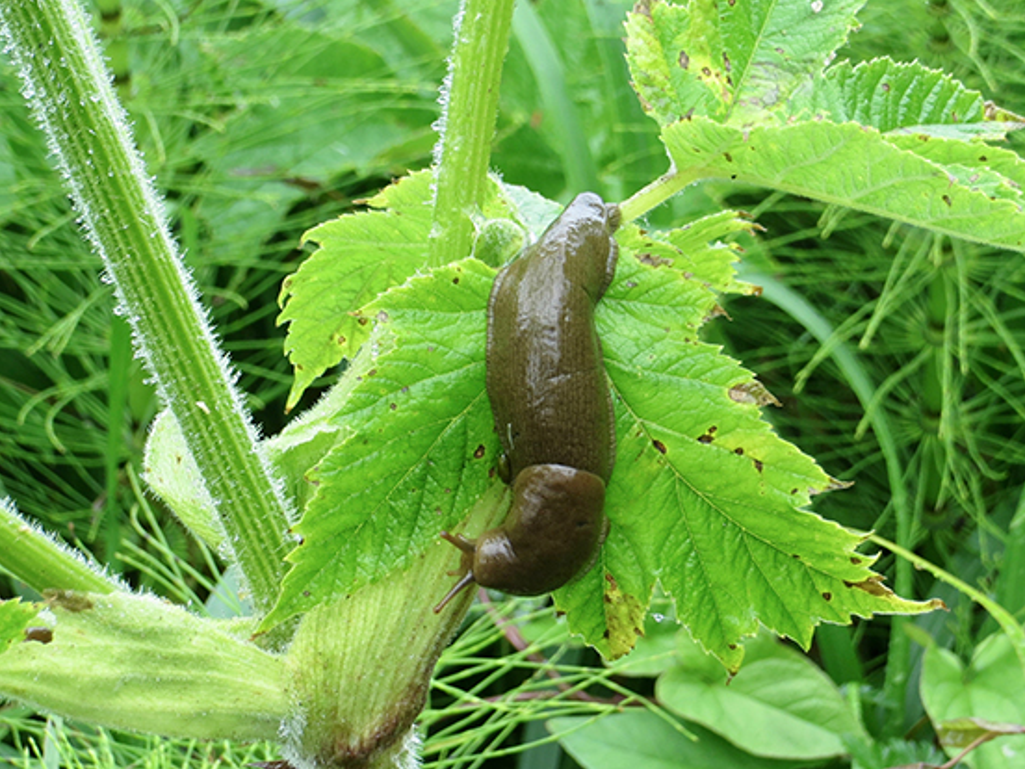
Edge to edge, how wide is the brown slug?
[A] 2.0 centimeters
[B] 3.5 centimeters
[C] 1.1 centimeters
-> [B] 3.5 centimeters
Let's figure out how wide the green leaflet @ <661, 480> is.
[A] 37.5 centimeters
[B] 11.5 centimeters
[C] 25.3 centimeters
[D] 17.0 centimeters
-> [B] 11.5 centimeters
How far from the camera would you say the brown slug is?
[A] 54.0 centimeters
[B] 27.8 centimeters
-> [A] 54.0 centimeters
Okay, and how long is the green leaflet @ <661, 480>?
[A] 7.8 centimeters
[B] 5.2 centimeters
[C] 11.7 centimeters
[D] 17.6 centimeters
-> [D] 17.6 centimeters
